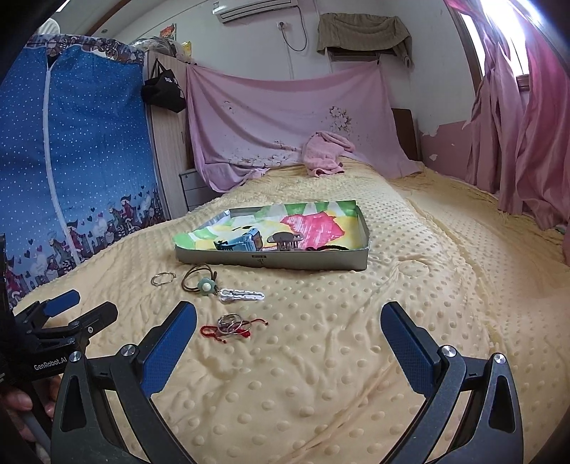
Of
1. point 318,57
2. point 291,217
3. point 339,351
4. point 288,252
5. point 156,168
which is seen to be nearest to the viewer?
point 339,351

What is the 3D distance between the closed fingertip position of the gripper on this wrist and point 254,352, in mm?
104

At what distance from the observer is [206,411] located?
0.133 m

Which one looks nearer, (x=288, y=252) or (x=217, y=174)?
(x=288, y=252)

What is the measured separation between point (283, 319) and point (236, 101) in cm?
185.8

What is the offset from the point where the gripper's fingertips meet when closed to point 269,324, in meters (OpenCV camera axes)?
(-0.019, 0.054, 0.098)

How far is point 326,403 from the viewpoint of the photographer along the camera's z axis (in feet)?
0.455

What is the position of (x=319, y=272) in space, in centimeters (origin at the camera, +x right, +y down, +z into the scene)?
(4.9, 4.7, 32.1)

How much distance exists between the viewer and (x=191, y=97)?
4.791 ft

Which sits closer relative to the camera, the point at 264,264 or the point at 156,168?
the point at 264,264

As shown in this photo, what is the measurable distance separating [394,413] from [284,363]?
10.7 cm

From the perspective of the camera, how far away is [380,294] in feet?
0.793

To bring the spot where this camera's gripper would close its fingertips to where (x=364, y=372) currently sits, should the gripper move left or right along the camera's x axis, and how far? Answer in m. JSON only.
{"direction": "right", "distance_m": 0.068}

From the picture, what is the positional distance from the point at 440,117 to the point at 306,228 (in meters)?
1.460

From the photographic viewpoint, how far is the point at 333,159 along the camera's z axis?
1223 millimetres

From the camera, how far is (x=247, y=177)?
1352 mm

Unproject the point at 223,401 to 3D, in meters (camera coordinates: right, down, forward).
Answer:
(-0.053, 0.134, 0.141)

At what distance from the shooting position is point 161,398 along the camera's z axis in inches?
5.46

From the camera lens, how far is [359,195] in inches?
27.47

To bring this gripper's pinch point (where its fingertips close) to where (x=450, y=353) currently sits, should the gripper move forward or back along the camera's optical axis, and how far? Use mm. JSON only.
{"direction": "back", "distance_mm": 74}

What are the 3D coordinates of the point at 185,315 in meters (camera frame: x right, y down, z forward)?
(-0.049, 0.036, 0.094)

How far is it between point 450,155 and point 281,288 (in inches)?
58.65

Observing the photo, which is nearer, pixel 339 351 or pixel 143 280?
pixel 339 351

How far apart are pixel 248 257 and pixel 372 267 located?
192 mm

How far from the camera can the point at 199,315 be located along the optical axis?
251mm

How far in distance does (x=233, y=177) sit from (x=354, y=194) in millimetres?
966

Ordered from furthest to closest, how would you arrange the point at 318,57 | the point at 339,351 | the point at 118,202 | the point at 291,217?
the point at 318,57 → the point at 118,202 → the point at 291,217 → the point at 339,351
